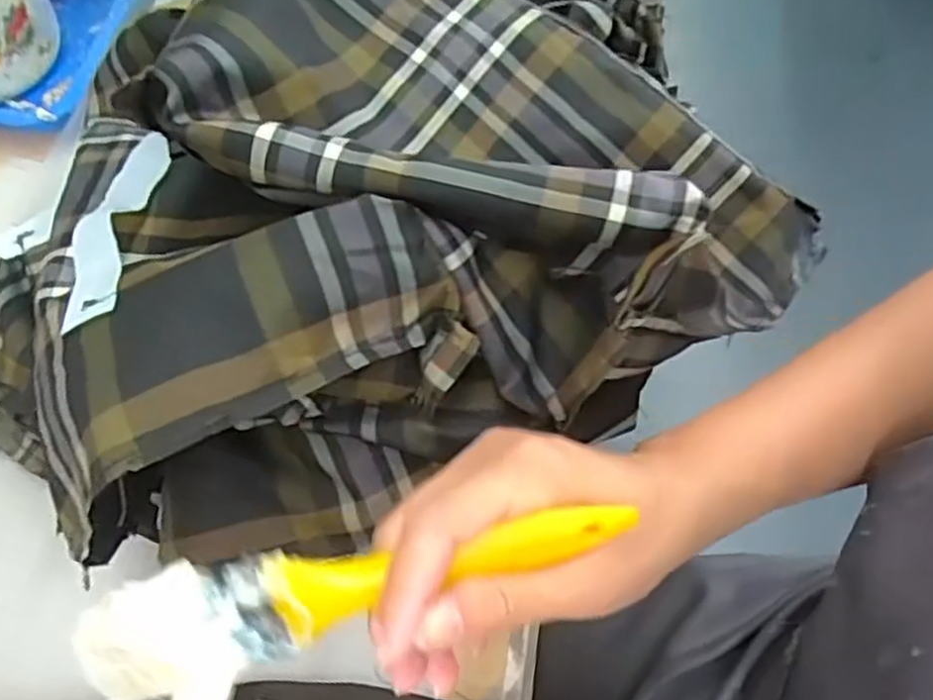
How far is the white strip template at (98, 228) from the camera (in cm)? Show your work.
Edge pixels: (149, 132), (70, 332)
Physical size ≈ 9.8 cm
Size in the image = √((149 − 70)² + (332 − 132)²) = 215 px
Focal length ≈ 760 px
Distance = focal length × physical size ÷ size in the image = 760 × 9.8 ÷ 215 = 34.6 cm
